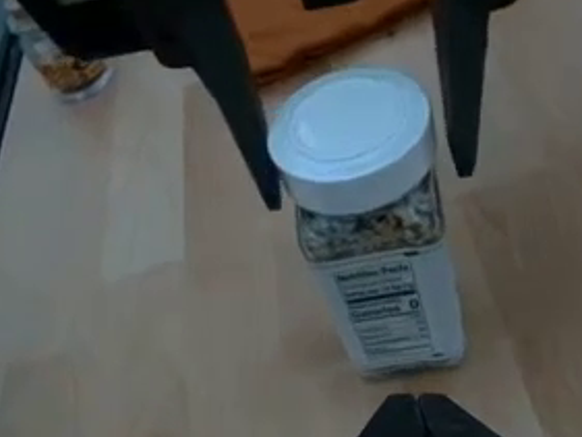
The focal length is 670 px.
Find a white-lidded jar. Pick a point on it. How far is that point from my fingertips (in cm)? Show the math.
Where the fingertips would meet: at (419, 422), depth ≈ 10.9 cm
White-lidded jar: at (355, 127), depth ≈ 18.0 cm
Forward = object depth - fingertip depth = 18.0 - 10.9 = 7.1 cm
Right of the fingertips ≈ -1.0 cm
Down from the fingertips ≈ -6.7 cm
Total distance = √(forward² + right² + down²) = √(7.1² + (-1.0)² + (-6.7)²) = 9.8 cm
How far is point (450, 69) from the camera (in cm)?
18.9
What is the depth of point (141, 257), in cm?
32.4
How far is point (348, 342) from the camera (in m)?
0.231
